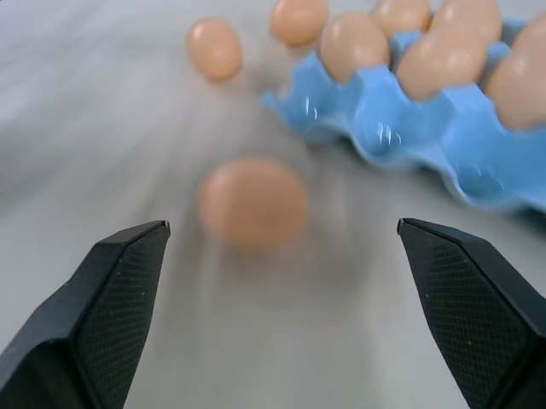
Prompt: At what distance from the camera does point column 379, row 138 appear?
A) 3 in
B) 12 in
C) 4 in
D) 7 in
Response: D

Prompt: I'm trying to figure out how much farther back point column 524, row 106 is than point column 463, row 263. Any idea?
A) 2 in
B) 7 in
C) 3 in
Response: C

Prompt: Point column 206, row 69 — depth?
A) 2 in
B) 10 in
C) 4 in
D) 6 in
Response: B

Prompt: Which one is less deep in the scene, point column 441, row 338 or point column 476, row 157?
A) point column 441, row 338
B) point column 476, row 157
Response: A

